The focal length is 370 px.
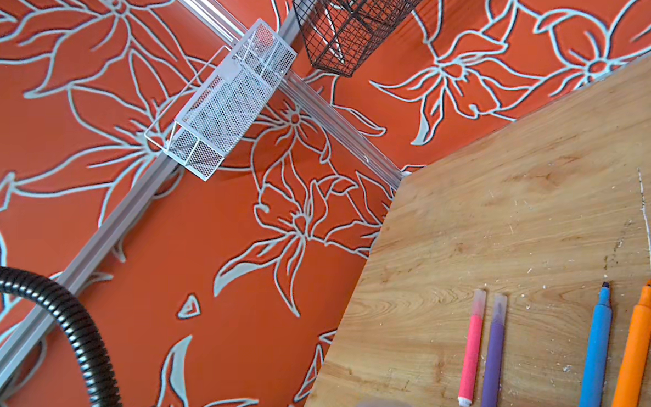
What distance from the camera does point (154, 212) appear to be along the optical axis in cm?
70.1

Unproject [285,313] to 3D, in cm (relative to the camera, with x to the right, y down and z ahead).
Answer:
(-7.4, 20.9, 75.8)

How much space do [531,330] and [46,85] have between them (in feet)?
2.606

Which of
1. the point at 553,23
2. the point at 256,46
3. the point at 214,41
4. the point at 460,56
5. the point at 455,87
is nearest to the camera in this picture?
the point at 553,23

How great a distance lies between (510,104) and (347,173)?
401mm

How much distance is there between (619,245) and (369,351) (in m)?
0.398

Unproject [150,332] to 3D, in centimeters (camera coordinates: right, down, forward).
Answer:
(-28.1, 20.1, 65.5)

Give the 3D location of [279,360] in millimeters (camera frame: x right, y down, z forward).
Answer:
(-84, 287, 730)

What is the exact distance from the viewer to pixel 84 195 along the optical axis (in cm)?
66.8

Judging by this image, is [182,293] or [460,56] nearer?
[460,56]

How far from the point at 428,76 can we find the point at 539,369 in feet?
1.711

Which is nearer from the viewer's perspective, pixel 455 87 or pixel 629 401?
pixel 629 401

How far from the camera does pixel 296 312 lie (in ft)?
2.512

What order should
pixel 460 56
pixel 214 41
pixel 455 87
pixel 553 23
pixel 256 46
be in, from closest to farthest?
pixel 553 23
pixel 460 56
pixel 455 87
pixel 256 46
pixel 214 41

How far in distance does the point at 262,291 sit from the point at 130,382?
0.789 feet

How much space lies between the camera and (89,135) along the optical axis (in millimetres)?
693

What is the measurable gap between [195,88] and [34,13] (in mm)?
247

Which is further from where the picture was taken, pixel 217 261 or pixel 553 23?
pixel 217 261

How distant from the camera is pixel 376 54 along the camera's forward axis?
28.17 inches

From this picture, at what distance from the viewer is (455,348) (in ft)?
1.435

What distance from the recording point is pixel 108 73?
73.0 centimetres

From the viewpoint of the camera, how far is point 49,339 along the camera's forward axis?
602 millimetres

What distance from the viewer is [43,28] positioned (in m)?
0.704
